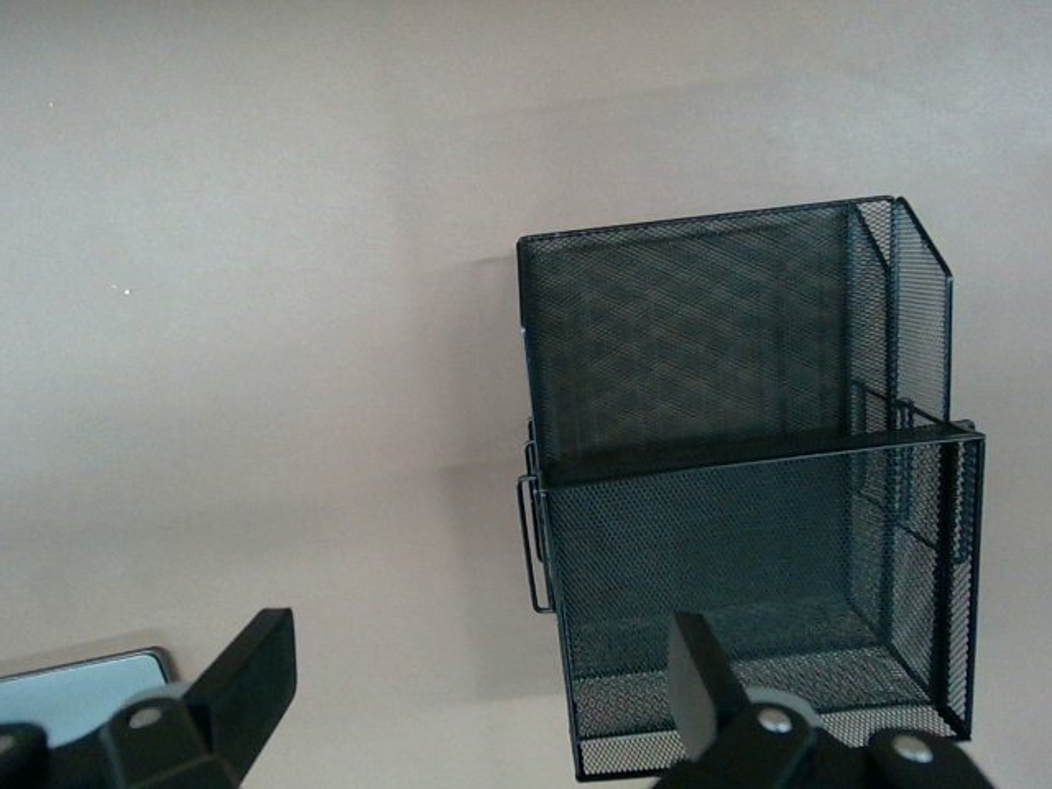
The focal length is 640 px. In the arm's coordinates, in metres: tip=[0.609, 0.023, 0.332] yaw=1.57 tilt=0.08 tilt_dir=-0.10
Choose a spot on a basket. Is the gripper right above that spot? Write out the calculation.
Basket: pixel (750, 461)
Spot straight below the gripper: (514, 392)
Gap right in the picture: about 0.131 m
Gap up in the picture: about -0.010 m
Picture right, in the arm's axes = (cos(yaw), sin(yaw)) = (cos(1.57), sin(1.57)) = (0.001, 1.000)
Picture up, in the arm's axes = (-sin(yaw), cos(yaw)) = (-1.000, 0.001)
Move = gap right * picture right + gap up * picture up = 0.131 * (0.001, 1.000) + (-0.010) * (-1.000, 0.001) = (0.010, 0.131) m
New position = tip + move = (0.609, 0.023) + (0.010, 0.131) = (0.619, 0.154) m
Length of the move = sqrt(0.010^2 + 0.131^2) = 0.131 m
Lined up (within 0.02 m)? 0.131 >= 0.02, so no
